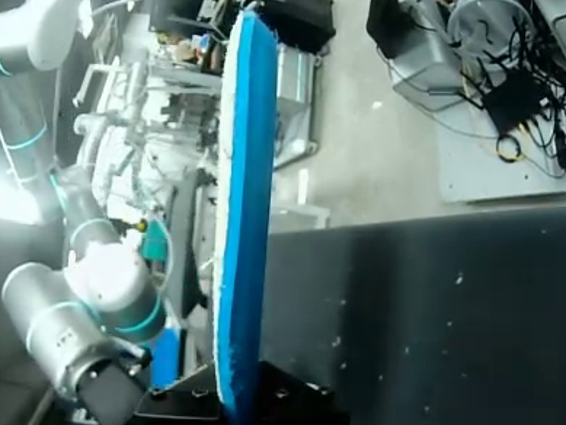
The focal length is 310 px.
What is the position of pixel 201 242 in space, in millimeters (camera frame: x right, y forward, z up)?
(-368, 1357, -133)

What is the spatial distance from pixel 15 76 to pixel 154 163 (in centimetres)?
435.5

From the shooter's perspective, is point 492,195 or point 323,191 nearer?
point 492,195

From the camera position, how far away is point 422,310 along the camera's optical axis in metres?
0.191

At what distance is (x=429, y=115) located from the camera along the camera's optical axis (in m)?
0.978

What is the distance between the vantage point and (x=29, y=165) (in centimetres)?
42.1

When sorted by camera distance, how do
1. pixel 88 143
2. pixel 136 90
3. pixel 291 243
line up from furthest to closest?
pixel 136 90
pixel 88 143
pixel 291 243

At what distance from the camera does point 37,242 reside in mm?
4048

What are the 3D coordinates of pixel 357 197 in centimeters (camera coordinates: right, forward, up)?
(35.9, 146.1, 7.8)

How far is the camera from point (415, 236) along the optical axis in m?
0.214

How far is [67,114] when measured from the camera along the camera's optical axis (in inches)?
151.60

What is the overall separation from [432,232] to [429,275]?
3.0 centimetres

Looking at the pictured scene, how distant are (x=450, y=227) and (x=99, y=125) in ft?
4.774

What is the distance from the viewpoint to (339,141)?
1660 millimetres

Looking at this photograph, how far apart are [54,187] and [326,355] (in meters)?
0.565

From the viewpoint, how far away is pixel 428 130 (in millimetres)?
1077

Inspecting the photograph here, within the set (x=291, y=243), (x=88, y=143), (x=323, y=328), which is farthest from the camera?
(x=88, y=143)

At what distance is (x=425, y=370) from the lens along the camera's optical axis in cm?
17.3

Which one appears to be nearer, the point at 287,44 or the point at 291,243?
the point at 291,243

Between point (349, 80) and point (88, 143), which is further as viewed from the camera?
point (349, 80)

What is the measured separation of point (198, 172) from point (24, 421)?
15.192ft

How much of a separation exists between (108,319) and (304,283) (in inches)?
9.97

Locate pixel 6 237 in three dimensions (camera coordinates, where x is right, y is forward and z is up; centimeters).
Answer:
(-435.1, 341.6, -23.8)
